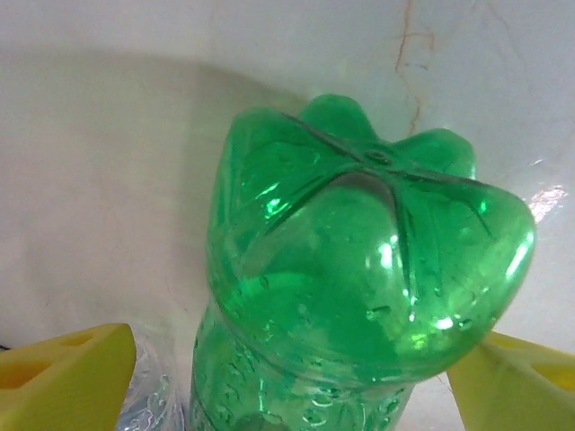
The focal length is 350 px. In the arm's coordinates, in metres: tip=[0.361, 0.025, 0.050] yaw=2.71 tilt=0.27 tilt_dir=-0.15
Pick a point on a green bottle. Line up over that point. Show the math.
Green bottle: pixel (359, 269)
Spot straight below the gripper: (290, 341)
Offset right in the picture ≈ 0.015 m
Offset up in the picture ≈ 0.036 m
Picture right, in the arm's axes = (cos(yaw), sin(yaw)) = (cos(2.71), sin(2.71)) = (-0.908, 0.418)
Picture up, in the arm's axes = (-sin(yaw), cos(yaw)) = (-0.418, -0.908)
Move = offset right * picture right + offset up * picture up = 0.015 * (-0.908, 0.418) + 0.036 * (-0.418, -0.908) = (-0.029, -0.026) m
New position = tip + move = (0.361, 0.025) + (-0.029, -0.026) = (0.332, -0.001) m
Length of the move = sqrt((-0.029)^2 + (-0.026)^2) = 0.039 m
Already lined up (within 0.02 m)? 0.039 >= 0.02, so no
